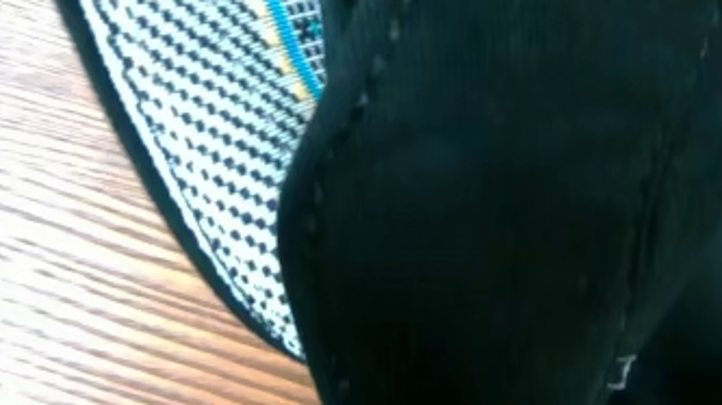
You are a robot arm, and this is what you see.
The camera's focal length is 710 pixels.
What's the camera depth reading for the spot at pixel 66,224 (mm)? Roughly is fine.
257
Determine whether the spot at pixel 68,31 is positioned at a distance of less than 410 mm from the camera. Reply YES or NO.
YES.
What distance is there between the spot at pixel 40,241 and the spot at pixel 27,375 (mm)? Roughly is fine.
50
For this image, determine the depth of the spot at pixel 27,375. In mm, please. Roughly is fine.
271
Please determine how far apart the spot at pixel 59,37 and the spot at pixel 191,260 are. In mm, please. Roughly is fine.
84
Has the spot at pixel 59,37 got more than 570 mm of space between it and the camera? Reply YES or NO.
NO.
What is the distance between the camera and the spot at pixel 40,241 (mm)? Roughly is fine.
258
